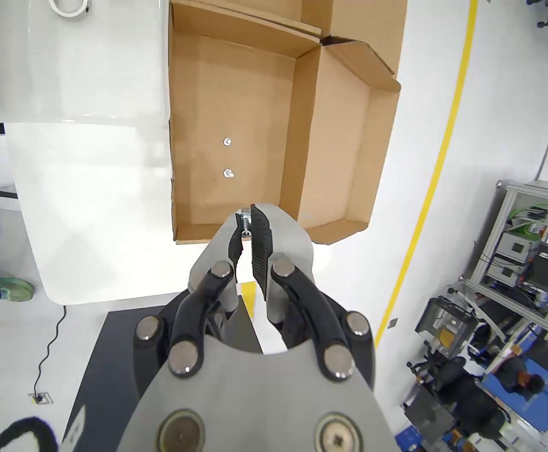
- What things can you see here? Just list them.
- Gripper, cardboard boxes, small metallic pieces, yellow floor line, equipment shelf, black cable
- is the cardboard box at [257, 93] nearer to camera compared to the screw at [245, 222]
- no
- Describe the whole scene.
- A gripper with two dark-padded fingers points toward open cardboard boxes on a white surface, with a couple of small metallic pieces lying in one of them. A yellow line runs along the pale floor to the right. Beyond it are a metal shelf of equipment and some clutter.
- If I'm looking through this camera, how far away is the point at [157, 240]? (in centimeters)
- Its depth is about 37.7 centimetres.
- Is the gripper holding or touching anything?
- There is a small shiny metallic piece at its fingertips, and it seems to be holding it.
